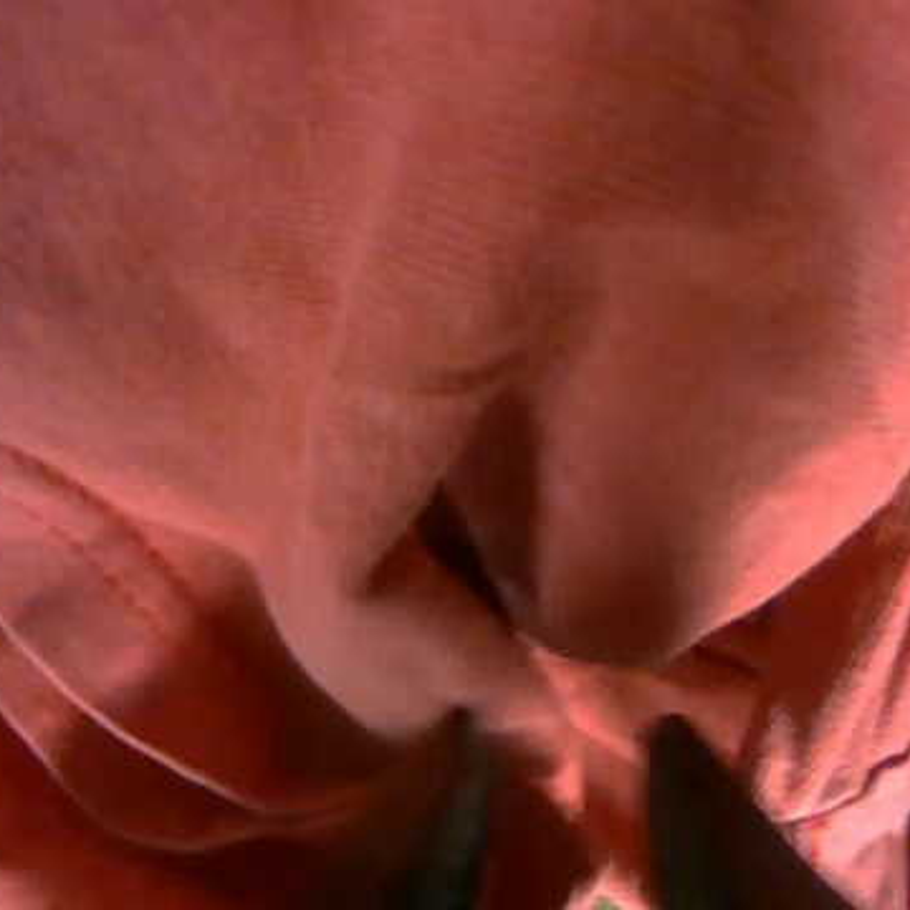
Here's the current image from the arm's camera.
Input: In the tool frame, what is the left/right and up/down move toward the orange-red garment @ (564,365)? Use inches. Answer in a sentence.
Output: You point straight at the orange-red garment @ (564,365) after moving 0.0 inches right and 1.8 inches up.
Input: distance camera the orange-red garment @ (564,365)
Use inches. Answer in a sentence.
Output: In this image, the depth of the orange-red garment @ (564,365) is roughly 3.2 inches.
